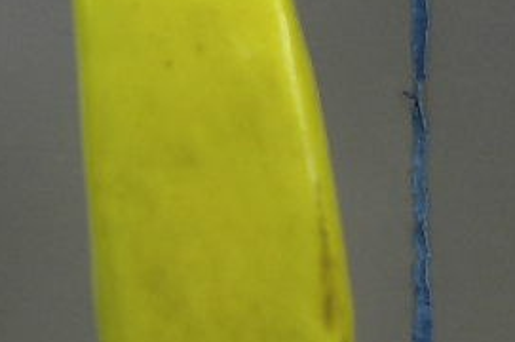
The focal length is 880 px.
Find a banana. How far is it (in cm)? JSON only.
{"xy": [223, 293], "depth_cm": 12.3}
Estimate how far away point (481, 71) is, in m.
0.414
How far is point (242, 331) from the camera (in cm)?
12.3
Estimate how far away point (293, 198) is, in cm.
12.5
